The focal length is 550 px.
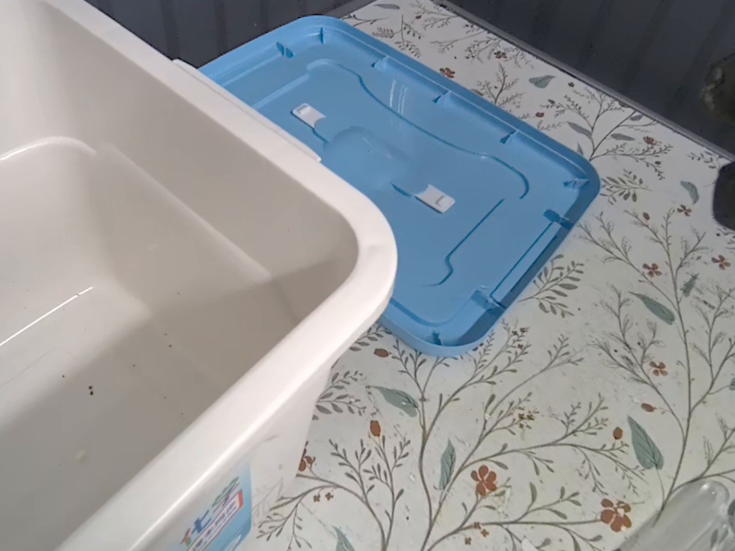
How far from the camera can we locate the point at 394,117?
504mm

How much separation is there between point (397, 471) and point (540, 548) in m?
0.085

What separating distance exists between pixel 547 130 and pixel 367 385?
31.6 centimetres

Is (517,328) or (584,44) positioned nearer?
(517,328)

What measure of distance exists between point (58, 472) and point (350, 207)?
0.221 meters

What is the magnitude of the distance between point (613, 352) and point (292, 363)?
0.300 meters

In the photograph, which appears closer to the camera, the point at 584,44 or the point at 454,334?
the point at 454,334

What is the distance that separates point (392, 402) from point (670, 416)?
0.589 feet

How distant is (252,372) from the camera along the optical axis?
146 millimetres

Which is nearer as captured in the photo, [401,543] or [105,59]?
[105,59]

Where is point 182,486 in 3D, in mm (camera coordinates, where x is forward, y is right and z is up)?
(127, -44, -47)

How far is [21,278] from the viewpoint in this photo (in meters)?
0.314

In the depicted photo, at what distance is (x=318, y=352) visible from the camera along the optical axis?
0.154m

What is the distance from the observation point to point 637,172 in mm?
506

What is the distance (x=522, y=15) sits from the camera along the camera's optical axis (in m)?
0.692

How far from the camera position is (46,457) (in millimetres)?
289

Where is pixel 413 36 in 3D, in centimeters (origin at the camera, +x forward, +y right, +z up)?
(60.6, 4.8, 23.8)

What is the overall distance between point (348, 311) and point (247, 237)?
8.5 centimetres

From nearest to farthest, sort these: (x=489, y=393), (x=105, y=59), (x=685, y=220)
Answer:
1. (x=105, y=59)
2. (x=489, y=393)
3. (x=685, y=220)

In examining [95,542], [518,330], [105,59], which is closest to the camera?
[95,542]

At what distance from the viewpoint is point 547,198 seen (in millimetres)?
462

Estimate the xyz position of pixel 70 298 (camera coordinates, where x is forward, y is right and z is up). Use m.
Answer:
(0.344, -0.188, -0.014)

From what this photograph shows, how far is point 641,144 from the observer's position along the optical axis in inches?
20.94
